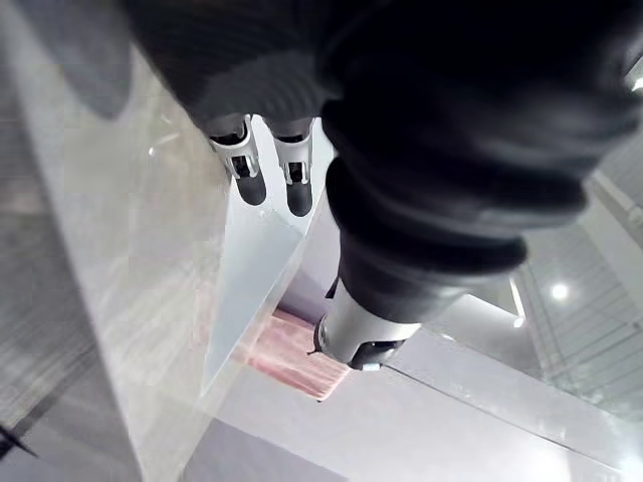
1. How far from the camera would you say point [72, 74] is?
Roughly 6.6 centimeters.
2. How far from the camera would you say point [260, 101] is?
Roughly 8.4 centimeters.
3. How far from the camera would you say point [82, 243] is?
Roughly 8.9 centimeters.
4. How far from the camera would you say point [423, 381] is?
Roughly 85.2 centimeters.
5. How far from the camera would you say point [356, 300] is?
Roughly 10.9 centimeters.
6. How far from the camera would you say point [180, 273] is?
Roughly 13.7 centimeters.
